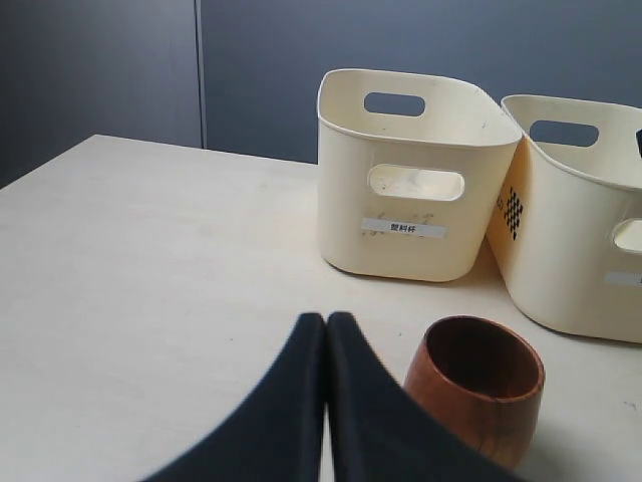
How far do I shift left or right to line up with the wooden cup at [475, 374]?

Right by 10.4 centimeters.

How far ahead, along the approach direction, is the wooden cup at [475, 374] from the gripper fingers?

Approx. 17.6 centimeters.

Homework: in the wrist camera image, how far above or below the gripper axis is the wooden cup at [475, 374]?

Down by 14.4 centimeters.

